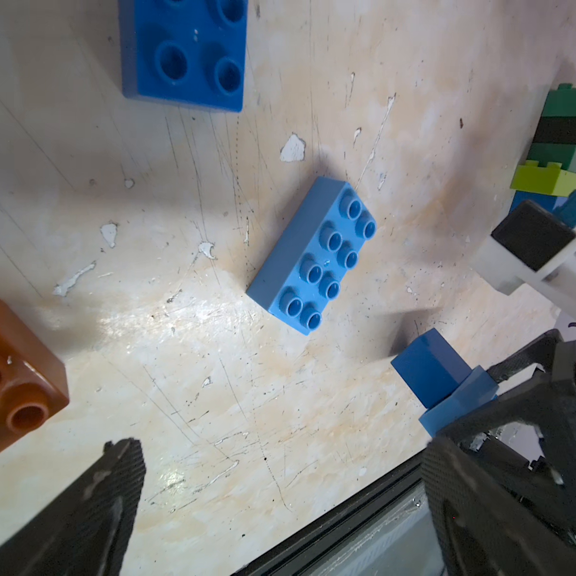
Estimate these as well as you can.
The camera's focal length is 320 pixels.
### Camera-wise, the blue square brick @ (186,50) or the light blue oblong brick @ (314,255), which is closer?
The blue square brick

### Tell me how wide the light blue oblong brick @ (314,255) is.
3.6 centimetres

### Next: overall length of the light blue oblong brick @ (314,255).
6.1 centimetres

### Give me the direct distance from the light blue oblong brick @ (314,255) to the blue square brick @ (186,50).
8.4 centimetres

